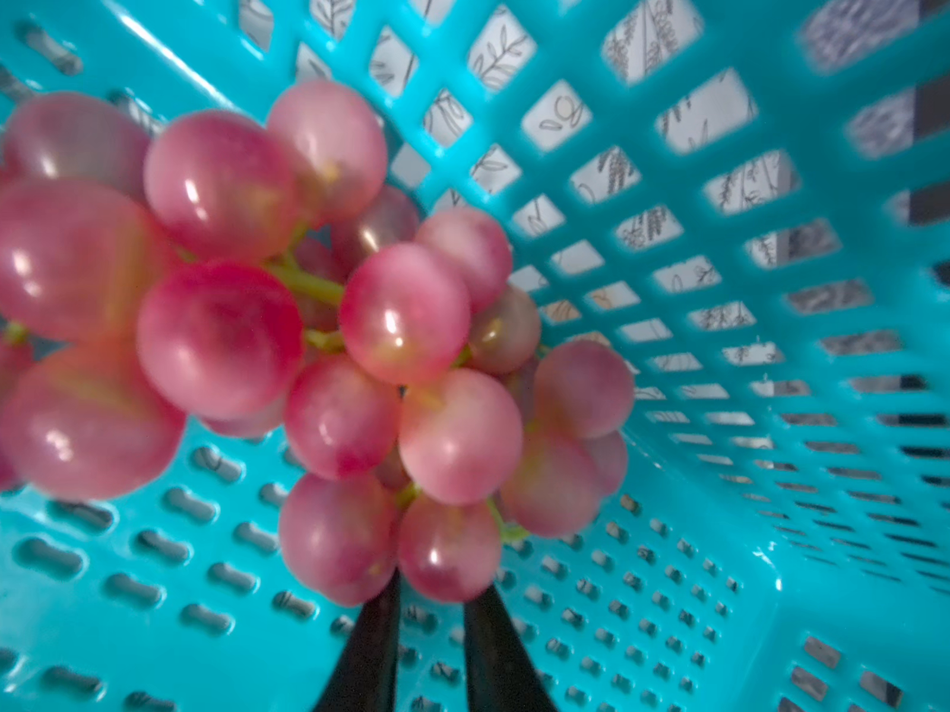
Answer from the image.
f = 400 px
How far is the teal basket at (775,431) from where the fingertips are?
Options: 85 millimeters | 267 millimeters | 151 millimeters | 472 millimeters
85 millimeters
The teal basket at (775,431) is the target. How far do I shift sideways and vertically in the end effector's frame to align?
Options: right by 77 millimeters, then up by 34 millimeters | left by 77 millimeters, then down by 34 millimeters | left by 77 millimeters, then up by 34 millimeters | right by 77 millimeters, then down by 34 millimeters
right by 77 millimeters, then up by 34 millimeters
